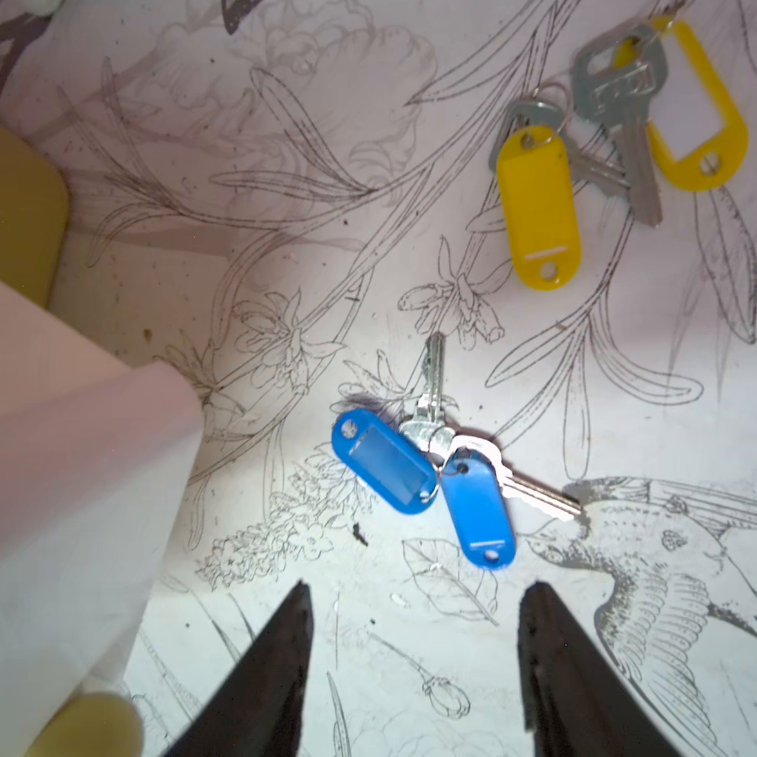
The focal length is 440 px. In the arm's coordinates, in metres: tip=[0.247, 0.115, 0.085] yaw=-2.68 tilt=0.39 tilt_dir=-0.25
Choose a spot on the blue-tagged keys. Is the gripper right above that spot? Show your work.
Blue-tagged keys: pixel (417, 476)
Where the gripper would land: (481, 465)
Error right in the image ≈ -0.025 m
Error up in the image ≈ -0.008 m
Image right, in the arm's axes = (cos(yaw), sin(yaw)) = (cos(-2.68), sin(-2.68)) = (-0.895, -0.445)
Image up, in the arm's axes = (-sin(yaw), cos(yaw)) = (0.445, -0.895)
Move = error right · image right + error up · image up = -0.025 · (-0.895, -0.445) + (-0.008) · (0.445, -0.895) = (0.019, 0.018) m
Goal = tip + move = (0.247, 0.115) + (0.019, 0.018) = (0.266, 0.133) m
Length of the move = √(0.019² + 0.018²) = 0.026 m
Lined up (within 0.02 m)? 0.026 ≥ 0.02, so no
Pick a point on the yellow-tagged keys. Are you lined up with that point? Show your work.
Yellow-tagged keys: pixel (539, 197)
Where the gripper would land: (481, 465)
Error right in the image ≈ 0.015 m
Error up in the image ≈ 0.089 m
Image right, in the arm's axes = (cos(yaw), sin(yaw)) = (cos(-2.68), sin(-2.68)) = (-0.895, -0.445)
Image up, in the arm's axes = (-sin(yaw), cos(yaw)) = (0.445, -0.895)
Move = error right · image right + error up · image up = 0.015 · (-0.895, -0.445) + 0.089 · (0.445, -0.895) = (0.026, -0.086) m
Goal = tip + move = (0.247, 0.115) + (0.026, -0.086) = (0.273, 0.029) m
Length of the move = √(0.026² + (-0.086)²) = 0.090 m
Lined up (within 0.02 m)? 0.090 ≥ 0.02, so no
